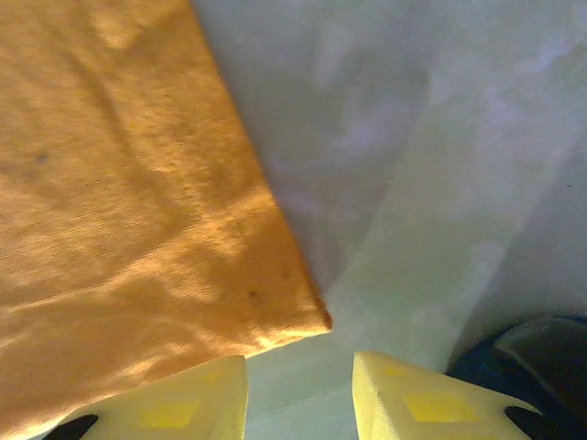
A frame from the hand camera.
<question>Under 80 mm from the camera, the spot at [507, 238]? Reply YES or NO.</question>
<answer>NO</answer>
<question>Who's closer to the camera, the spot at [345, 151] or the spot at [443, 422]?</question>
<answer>the spot at [443, 422]</answer>
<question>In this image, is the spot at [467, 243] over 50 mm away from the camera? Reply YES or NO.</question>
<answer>YES</answer>
